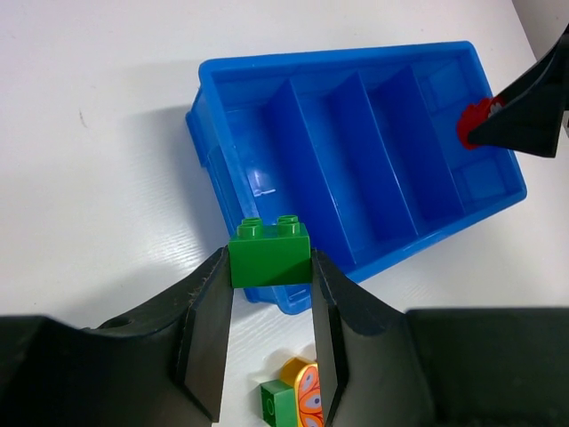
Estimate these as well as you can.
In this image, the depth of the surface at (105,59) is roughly 30.6 cm.
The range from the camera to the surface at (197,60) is 34.4 cm.
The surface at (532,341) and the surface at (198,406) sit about 8.0 cm from each other.
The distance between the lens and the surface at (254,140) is 35.2 cm.
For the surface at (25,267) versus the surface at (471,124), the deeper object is the surface at (471,124).
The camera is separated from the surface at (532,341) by 3.2 cm.
